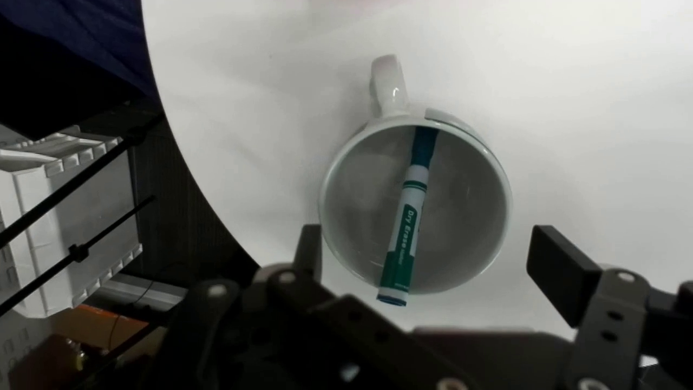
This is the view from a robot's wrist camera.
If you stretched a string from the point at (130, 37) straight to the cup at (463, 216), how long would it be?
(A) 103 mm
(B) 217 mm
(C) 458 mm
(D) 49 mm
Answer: (C)
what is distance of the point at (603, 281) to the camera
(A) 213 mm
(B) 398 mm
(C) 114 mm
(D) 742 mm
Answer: (C)
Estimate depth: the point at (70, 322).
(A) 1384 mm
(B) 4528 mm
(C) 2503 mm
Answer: (A)
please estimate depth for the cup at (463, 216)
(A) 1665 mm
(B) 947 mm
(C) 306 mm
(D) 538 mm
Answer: (C)
